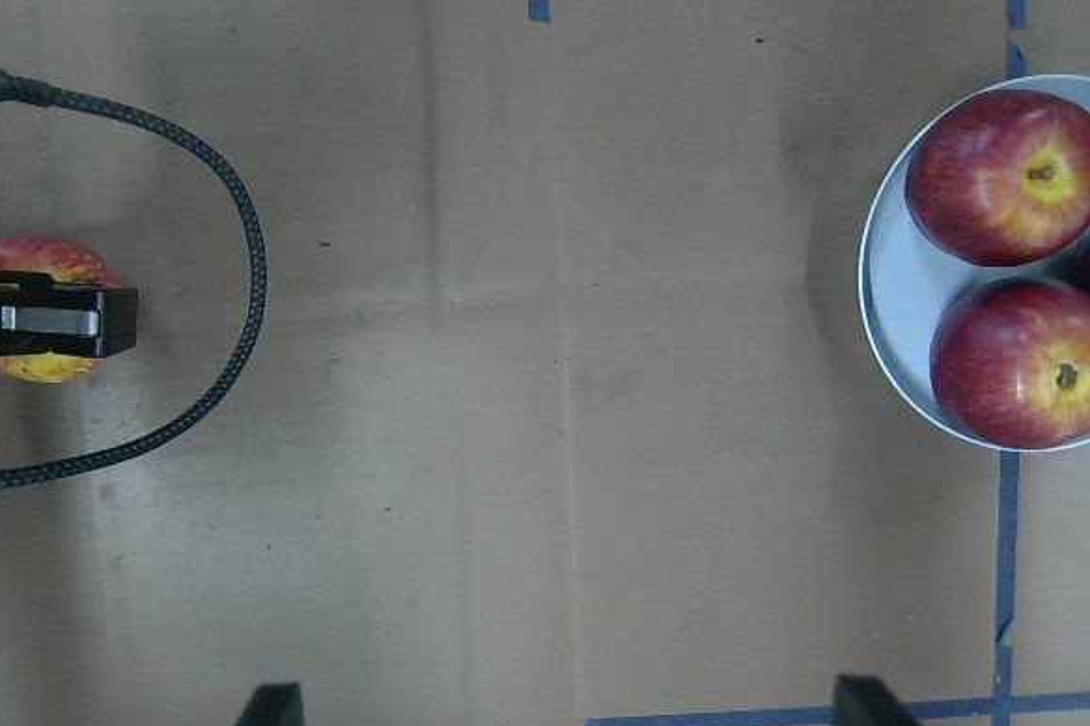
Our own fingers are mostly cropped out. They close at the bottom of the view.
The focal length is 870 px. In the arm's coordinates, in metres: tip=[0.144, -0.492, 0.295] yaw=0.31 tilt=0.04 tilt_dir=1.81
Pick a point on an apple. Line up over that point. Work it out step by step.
Apple: at (999, 178)
Going straight down, the gripper lands at: (525, 467)
Gap right in the image ≈ 0.199 m
Gap up in the image ≈ 0.129 m
Image right, in the arm's axes = (cos(yaw), sin(yaw)) = (cos(0.31), sin(0.31)) = (0.952, 0.305)
Image up, in the arm's axes = (-sin(yaw), cos(yaw)) = (-0.305, 0.952)
Move = gap right × image right + gap up × image up = 0.199 × (0.952, 0.305) + 0.129 × (-0.305, 0.952) = (0.150, 0.184) m
New position = tip + move = (0.144, -0.492) + (0.150, 0.184) = (0.294, -0.308) m
Length of the move = √(0.150² + 0.184²) = 0.237 m
Lined up to begin with (within 0.02 m)? 0.237 ≥ 0.02, so no
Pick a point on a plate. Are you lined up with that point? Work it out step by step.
Plate: at (911, 280)
Going straight down, the gripper lands at: (525, 467)
Gap right in the image ≈ 0.194 m
Gap up in the image ≈ 0.090 m
Image right, in the arm's axes = (cos(yaw), sin(yaw)) = (cos(0.31), sin(0.31)) = (0.952, 0.305)
Image up, in the arm's axes = (-sin(yaw), cos(yaw)) = (-0.305, 0.952)
Move = gap right × image right + gap up × image up = 0.194 × (0.952, 0.305) + 0.090 × (-0.305, 0.952) = (0.157, 0.145) m
New position = tip + move = (0.144, -0.492) + (0.157, 0.145) = (0.301, -0.347) m
Length of the move = √(0.157² + 0.145²) = 0.214 m
Lined up (within 0.02 m)? 0.214 ≥ 0.02, so no
